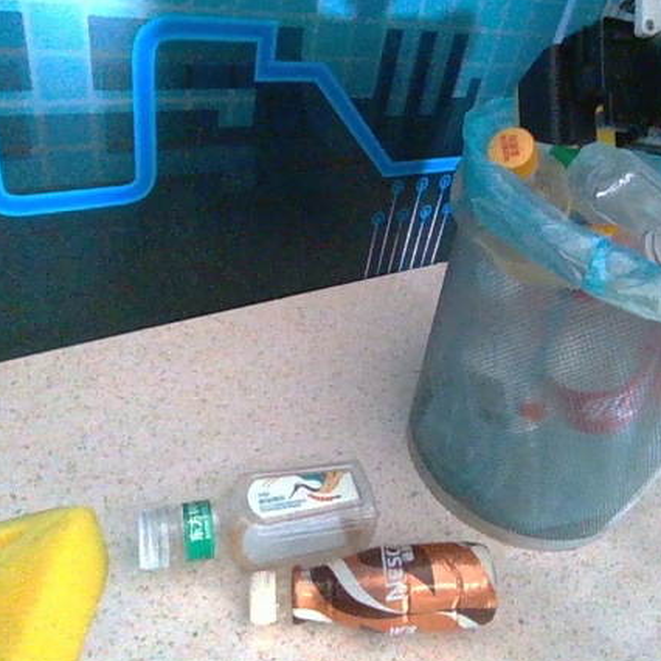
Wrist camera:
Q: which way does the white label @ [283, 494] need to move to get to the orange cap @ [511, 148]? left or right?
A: Right.
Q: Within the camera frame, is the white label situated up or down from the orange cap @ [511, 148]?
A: Down.
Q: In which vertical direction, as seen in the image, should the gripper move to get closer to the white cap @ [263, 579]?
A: Down.
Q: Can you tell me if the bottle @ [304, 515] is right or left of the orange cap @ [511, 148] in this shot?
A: Left.
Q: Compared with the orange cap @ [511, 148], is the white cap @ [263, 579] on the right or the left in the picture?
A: Left.
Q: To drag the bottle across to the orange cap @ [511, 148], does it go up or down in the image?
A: Up.
